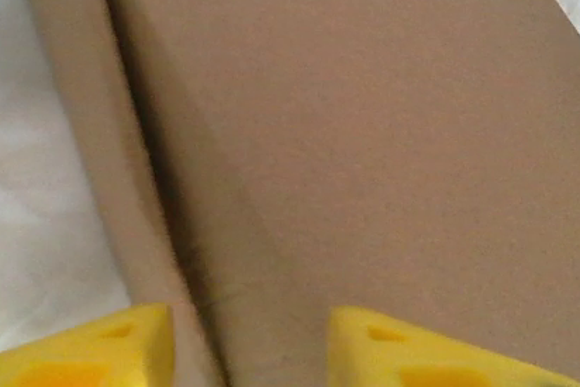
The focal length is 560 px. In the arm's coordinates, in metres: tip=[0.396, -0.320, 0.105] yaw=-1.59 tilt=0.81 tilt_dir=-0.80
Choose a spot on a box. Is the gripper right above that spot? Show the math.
Box: pixel (334, 97)
Where the gripper would land: (77, 265)
Error right in the image ≈ 0.035 m
Error up in the image ≈ 0.045 m
Image right, in the arm's axes = (cos(yaw), sin(yaw)) = (cos(-1.59), sin(-1.59)) = (-0.019, -1.000)
Image up, in the arm's axes = (-sin(yaw), cos(yaw)) = (1.000, -0.019)
Move = error right * image right + error up * image up = 0.035 * (-0.019, -1.000) + 0.045 * (1.000, -0.019) = (0.044, -0.036) m
New position = tip + move = (0.396, -0.320) + (0.044, -0.036) = (0.440, -0.356) m
Length of the move = sqrt(0.044^2 + (-0.036)^2) = 0.057 m
Lined up (within 0.02 m)? 0.057 >= 0.02, so no
